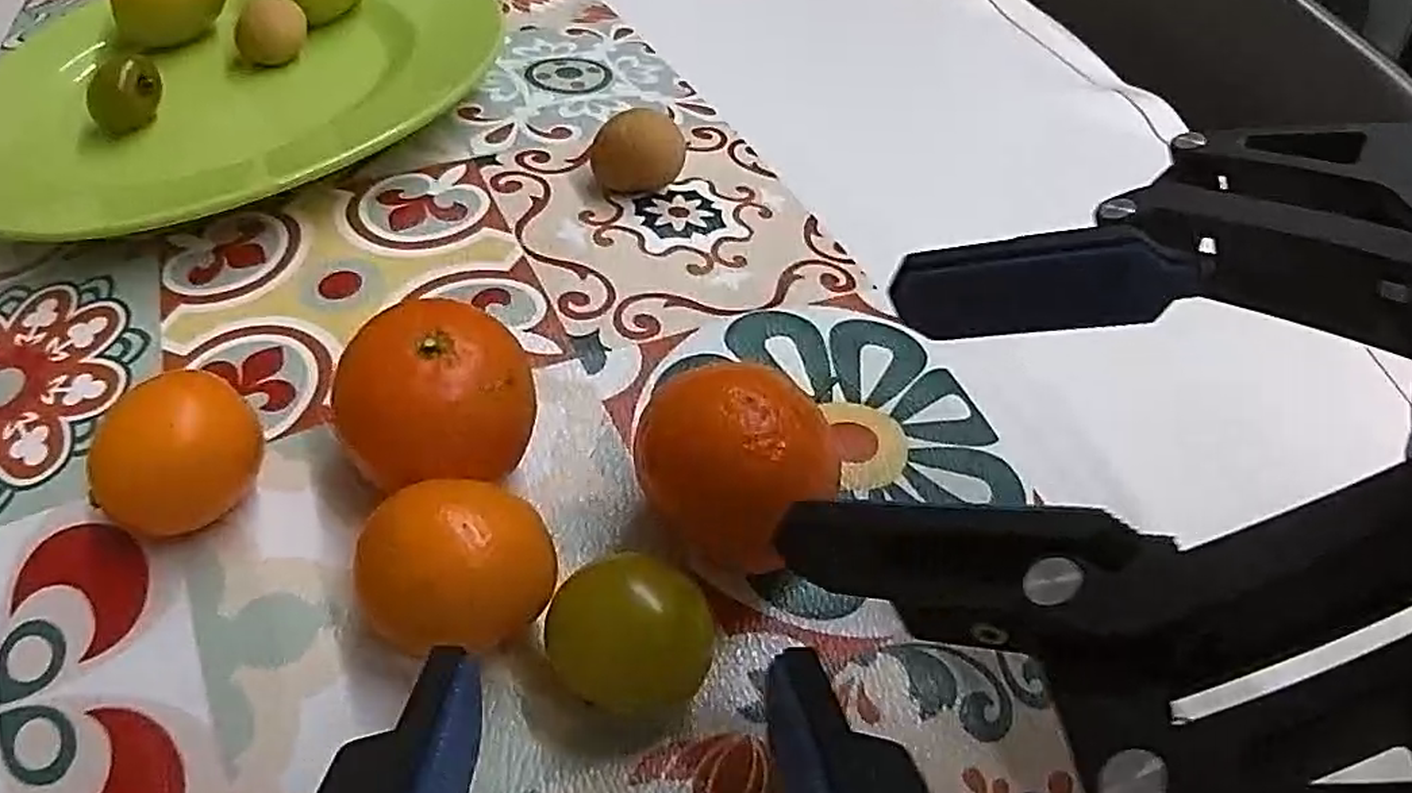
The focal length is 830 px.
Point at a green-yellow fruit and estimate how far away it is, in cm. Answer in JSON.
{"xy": [631, 631], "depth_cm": 13.4}
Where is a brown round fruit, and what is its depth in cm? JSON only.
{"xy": [638, 151], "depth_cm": 22.7}
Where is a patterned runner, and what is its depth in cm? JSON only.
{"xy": [0, 392], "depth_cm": 17.4}
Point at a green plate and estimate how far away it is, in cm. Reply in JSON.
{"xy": [365, 108], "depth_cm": 23.8}
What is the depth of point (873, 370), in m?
0.21
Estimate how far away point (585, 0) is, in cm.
33.4
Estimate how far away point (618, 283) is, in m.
0.22
